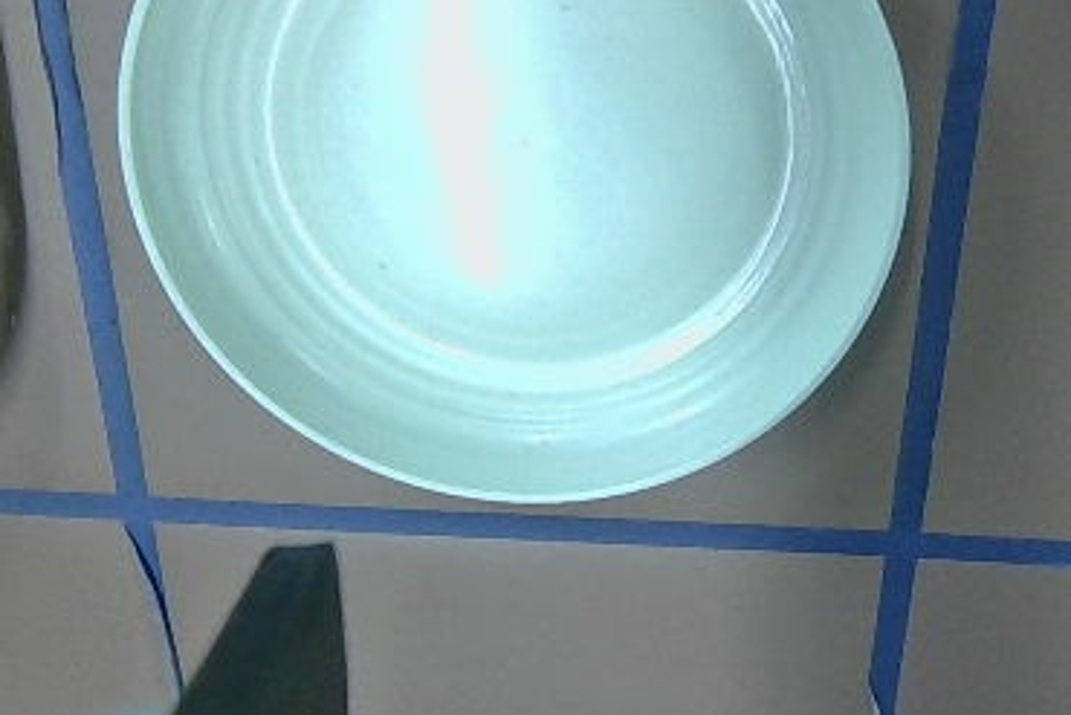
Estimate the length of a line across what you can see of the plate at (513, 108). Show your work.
Physical size ≈ 19.5 cm
Edge pixels: (120, 131), (907, 131)
Apparent size = 907 − 120 = 787 px
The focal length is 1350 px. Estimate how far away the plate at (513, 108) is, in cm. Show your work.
Distance from the camera = focal length × physical size ÷ apparent size = 1350 × 19.5 ÷ 787 = 33.4 cm
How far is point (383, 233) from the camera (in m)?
0.37
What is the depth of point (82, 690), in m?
0.46
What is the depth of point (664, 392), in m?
0.38
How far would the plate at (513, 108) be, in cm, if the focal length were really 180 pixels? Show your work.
Distance from the camera = focal length × physical size ÷ apparent size = 180 × 19.5 ÷ 787 = 4.5 cm
